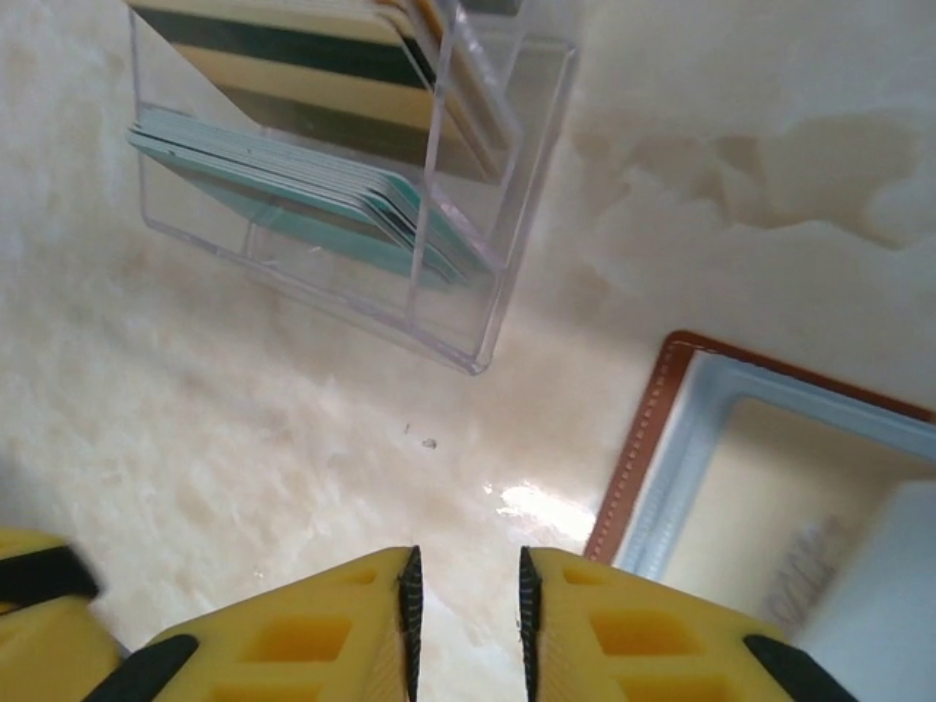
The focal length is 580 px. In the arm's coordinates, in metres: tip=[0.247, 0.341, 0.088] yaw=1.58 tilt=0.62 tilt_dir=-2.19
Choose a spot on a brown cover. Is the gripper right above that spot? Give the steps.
Brown cover: pixel (680, 344)
Going straight down, the gripper lands at: (608, 459)
Offset right in the image ≈ 0.018 m
Offset up in the image ≈ 0.033 m
Image right, in the arm's axes = (cos(yaw), sin(yaw)) = (cos(1.58), sin(1.58)) = (-0.009, 1.000)
Image up, in the arm's axes = (-sin(yaw), cos(yaw)) = (-1.000, -0.009)
Move = offset right × image right + offset up × image up = 0.018 × (-0.009, 1.000) + 0.033 × (-1.000, -0.009) = (-0.033, 0.018) m
Goal = tip + move = (0.247, 0.341) + (-0.033, 0.018) = (0.214, 0.359) m
Length of the move = √((-0.033)² + 0.018²) = 0.038 m
Lined up (within 0.02 m)? 0.038 ≥ 0.02, so no
